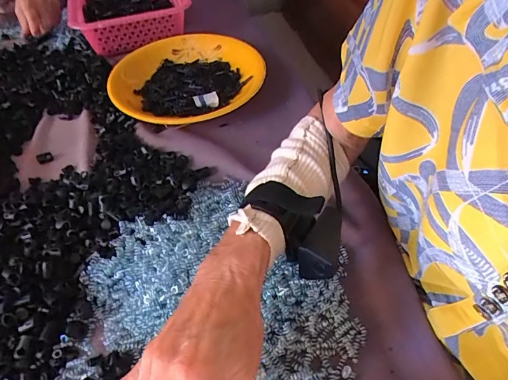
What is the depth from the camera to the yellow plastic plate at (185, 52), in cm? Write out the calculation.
Edges: (107, 92), (266, 65)
True size parallel to the image plane ≈ 26.0 cm
Size in pixels = √((266 - 107)² + (92 - 65)²) = 161 px
Focal length ≈ 370 px
Depth = focal length × true size / size in pixels = 370 × 26.0 / 161 = 59.8 cm
